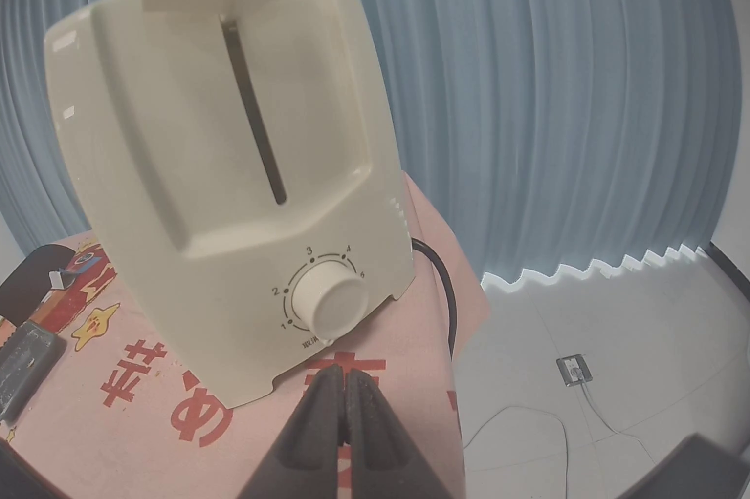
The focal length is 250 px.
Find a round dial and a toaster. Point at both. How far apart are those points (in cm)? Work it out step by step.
Round dial: pixel (335, 300), depth ≈ 9.1 cm
Toaster: pixel (220, 150), depth ≈ 7.0 cm
Difference in the image plane ≈ 6.0 cm
Depth difference = 9.1 - 7.0 = 2.1 cm
Distance = √(difference in the image plane² + depth difference²) = √(6.0² + 2.1²) = 6.4 cm
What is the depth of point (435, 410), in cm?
8.9
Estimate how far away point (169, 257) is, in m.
0.067
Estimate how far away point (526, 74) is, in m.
0.624
